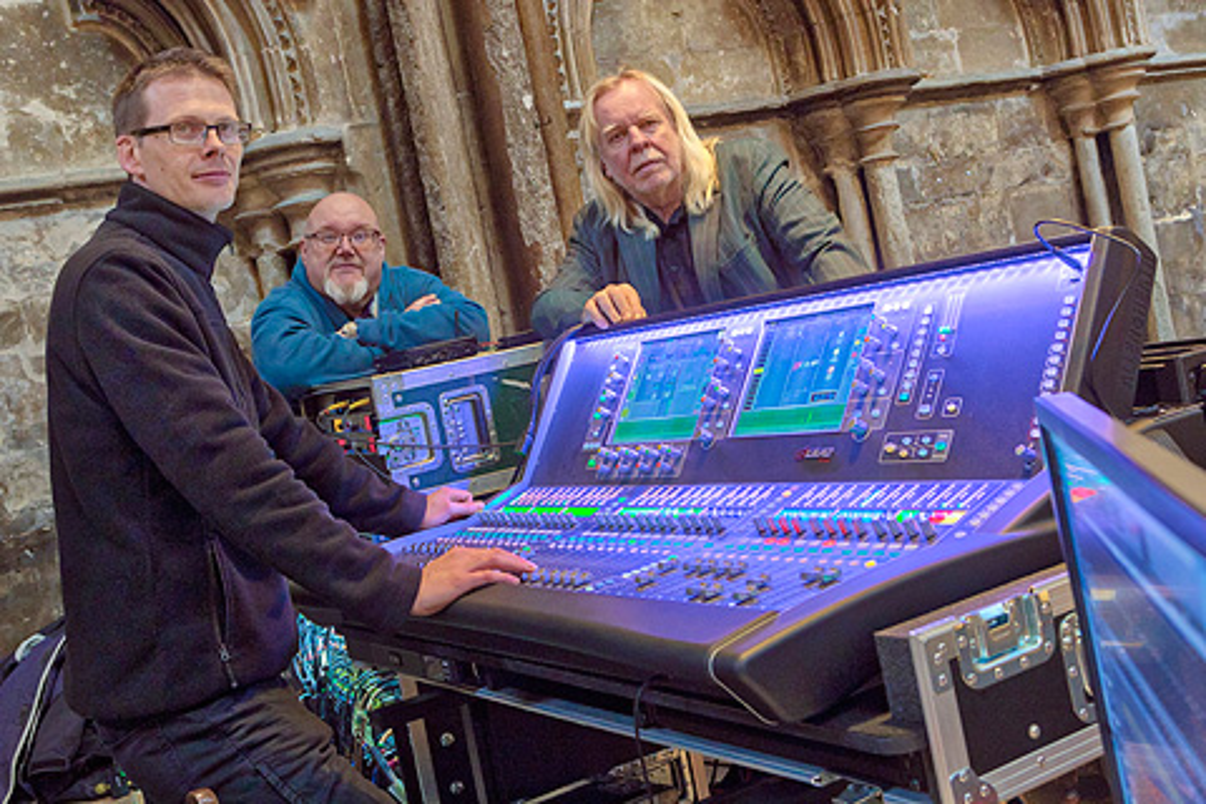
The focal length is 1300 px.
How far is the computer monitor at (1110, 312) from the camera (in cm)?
163.6
